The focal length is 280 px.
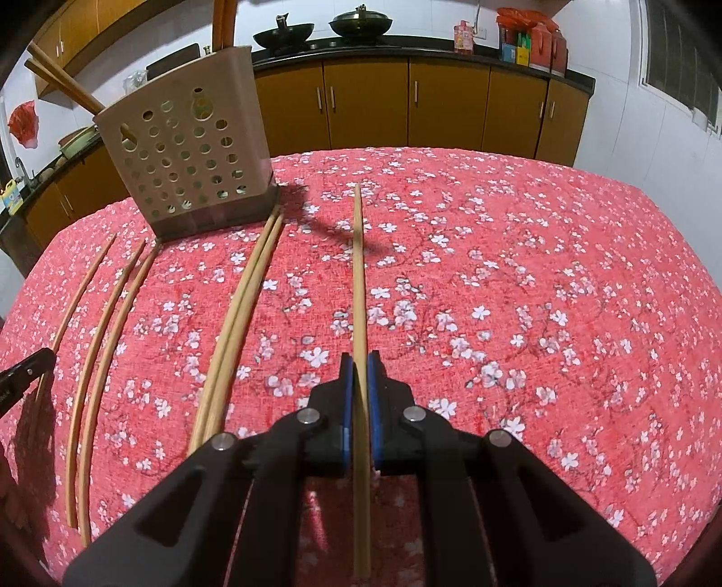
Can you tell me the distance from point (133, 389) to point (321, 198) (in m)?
0.212

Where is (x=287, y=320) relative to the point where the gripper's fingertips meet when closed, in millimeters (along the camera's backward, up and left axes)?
(-22, 22, 42)

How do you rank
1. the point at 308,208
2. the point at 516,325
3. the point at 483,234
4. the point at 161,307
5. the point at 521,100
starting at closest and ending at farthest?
the point at 516,325, the point at 161,307, the point at 483,234, the point at 308,208, the point at 521,100

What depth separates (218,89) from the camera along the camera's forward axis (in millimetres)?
126

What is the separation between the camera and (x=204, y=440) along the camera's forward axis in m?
0.103

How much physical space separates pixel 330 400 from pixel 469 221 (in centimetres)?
17.9

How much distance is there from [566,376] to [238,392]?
0.575ft

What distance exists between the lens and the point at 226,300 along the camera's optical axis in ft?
0.538

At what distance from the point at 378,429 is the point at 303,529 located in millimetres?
65

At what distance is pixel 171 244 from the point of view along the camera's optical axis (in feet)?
0.695

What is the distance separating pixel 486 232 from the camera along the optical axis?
7.72 inches

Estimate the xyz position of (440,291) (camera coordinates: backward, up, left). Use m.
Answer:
(-0.160, 0.002, -0.048)

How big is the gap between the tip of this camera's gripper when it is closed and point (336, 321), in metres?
0.033

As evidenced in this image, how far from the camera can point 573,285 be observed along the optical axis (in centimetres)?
15.7

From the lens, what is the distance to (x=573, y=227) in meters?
0.204

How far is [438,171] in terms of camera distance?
26.4cm

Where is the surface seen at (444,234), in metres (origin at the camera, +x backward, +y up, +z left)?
(-0.195, 0.045, -0.062)

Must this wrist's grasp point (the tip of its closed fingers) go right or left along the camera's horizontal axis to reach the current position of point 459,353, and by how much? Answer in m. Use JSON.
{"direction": "right", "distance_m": 0.049}

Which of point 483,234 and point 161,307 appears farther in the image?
point 483,234

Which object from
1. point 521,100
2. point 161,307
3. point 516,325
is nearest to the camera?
point 516,325

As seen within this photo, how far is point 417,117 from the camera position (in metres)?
1.127

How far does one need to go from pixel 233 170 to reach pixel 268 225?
0.176 ft

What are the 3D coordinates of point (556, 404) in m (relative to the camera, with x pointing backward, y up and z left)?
(-0.108, -0.056, -0.101)

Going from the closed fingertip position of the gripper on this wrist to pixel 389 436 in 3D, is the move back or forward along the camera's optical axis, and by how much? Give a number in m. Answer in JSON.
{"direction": "back", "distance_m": 0.056}

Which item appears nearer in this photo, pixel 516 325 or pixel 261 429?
pixel 261 429

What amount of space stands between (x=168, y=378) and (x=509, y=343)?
0.634ft
